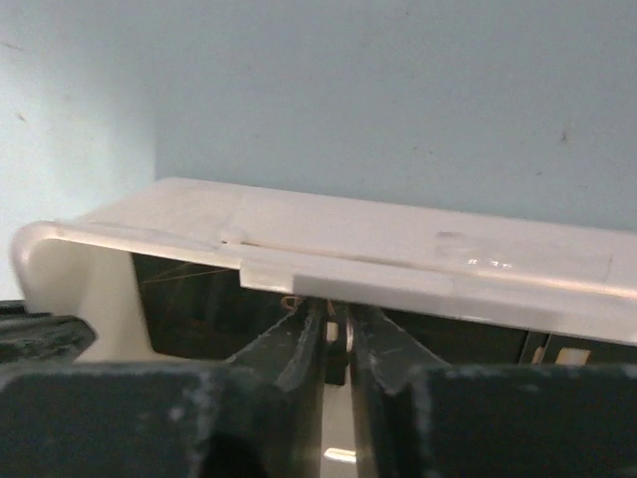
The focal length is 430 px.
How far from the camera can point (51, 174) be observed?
0.181m

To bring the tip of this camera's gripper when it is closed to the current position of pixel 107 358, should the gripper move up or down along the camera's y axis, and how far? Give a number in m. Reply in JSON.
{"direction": "down", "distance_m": 0.026}

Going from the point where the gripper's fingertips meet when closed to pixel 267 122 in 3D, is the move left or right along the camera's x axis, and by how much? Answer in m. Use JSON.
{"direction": "left", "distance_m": 0.024}

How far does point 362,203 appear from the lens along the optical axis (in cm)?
15.5

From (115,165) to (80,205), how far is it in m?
0.028

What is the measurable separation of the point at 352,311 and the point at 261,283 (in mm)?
25

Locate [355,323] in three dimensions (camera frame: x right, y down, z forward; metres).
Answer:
(0.009, 0.021, 0.104)

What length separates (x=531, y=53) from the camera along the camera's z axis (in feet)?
0.419

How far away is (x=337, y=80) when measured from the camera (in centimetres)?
14.2

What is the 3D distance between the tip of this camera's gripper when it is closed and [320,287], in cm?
4.5

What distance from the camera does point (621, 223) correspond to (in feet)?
0.476

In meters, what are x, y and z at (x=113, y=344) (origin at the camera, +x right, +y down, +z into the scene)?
(-0.076, 0.039, 0.162)

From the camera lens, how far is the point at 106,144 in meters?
0.169

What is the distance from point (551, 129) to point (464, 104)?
3.0 cm

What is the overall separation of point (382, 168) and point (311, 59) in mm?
44

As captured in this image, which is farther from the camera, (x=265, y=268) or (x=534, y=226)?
(x=534, y=226)

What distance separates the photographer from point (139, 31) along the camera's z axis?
0.148m

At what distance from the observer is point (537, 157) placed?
0.462 ft

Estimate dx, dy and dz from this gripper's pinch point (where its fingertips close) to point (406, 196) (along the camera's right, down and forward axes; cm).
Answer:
(2.6, -3.3, 0.7)

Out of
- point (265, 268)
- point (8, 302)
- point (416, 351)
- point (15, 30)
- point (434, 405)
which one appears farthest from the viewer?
point (15, 30)

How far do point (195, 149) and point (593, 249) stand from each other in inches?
5.58

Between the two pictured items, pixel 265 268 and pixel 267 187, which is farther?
pixel 267 187

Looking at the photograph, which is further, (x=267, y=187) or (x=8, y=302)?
(x=267, y=187)

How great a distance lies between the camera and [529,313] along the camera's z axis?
9.6 cm

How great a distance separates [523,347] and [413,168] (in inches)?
3.15

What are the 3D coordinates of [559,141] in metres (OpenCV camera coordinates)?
(0.080, -0.032, 0.137)

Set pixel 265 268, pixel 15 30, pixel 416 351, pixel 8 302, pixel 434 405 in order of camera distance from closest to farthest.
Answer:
pixel 434 405 → pixel 416 351 → pixel 265 268 → pixel 8 302 → pixel 15 30
